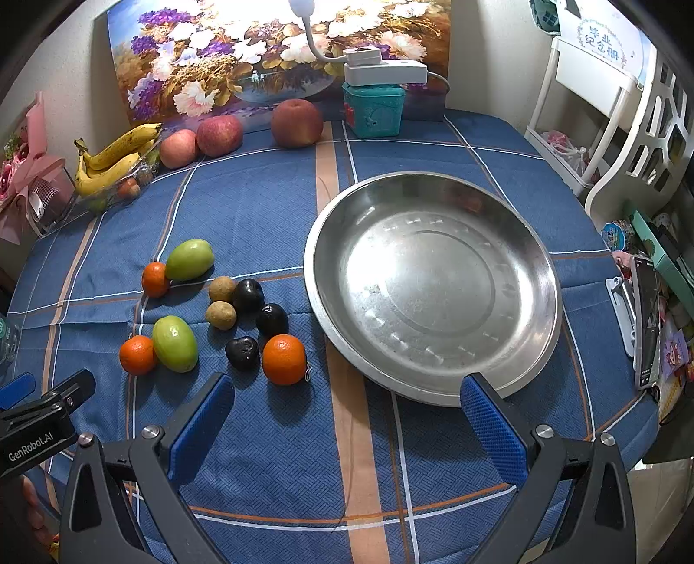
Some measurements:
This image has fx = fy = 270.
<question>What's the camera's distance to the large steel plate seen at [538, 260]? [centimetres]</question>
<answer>Approximately 21.1 cm.</answer>
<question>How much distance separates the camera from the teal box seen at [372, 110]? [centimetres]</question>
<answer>Approximately 30.7 cm.</answer>
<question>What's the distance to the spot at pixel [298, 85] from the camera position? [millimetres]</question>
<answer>Approximately 327 mm.</answer>
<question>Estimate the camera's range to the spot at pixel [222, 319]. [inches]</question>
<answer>Approximately 7.9 in.</answer>
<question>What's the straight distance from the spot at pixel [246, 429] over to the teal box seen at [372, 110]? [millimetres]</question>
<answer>Approximately 403 mm.</answer>
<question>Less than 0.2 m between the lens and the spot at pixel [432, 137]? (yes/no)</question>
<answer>No.</answer>
